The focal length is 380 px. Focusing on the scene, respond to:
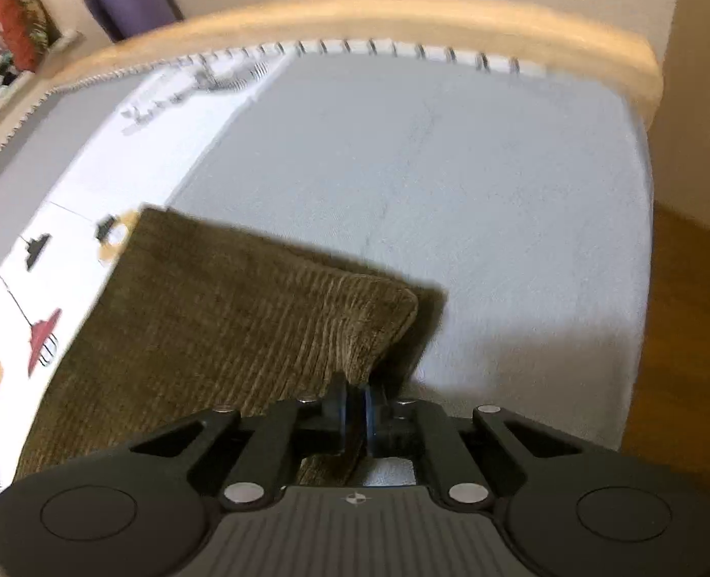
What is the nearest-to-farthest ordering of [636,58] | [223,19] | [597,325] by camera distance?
[597,325] < [636,58] < [223,19]

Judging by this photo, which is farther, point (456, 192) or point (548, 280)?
point (456, 192)

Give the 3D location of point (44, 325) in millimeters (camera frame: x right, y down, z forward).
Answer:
(-323, 37, 298)

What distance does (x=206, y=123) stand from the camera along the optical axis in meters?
0.380

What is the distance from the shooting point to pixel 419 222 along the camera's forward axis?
0.244 m

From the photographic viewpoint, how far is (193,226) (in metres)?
0.262

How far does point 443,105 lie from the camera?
0.301m

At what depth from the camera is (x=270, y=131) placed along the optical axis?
0.338m

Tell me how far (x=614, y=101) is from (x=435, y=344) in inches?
11.50

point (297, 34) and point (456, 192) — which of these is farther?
point (297, 34)

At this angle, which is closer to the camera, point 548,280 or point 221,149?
point 548,280

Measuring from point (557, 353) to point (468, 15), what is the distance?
33.4 cm

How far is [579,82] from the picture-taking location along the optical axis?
28.2 cm

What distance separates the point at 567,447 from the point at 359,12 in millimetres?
453

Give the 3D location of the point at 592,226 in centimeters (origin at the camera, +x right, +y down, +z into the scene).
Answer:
(15.6, -4.1, 21.3)

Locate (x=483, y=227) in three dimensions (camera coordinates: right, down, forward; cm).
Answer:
(8.1, -3.9, 23.1)

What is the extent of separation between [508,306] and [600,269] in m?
0.067

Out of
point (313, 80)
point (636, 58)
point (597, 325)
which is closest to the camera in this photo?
point (597, 325)

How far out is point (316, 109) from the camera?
0.338 meters

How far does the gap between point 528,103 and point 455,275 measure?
7.55 inches

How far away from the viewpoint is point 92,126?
20.61 inches

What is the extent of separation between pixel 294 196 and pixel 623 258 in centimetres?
23.8

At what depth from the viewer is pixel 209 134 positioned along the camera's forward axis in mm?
366
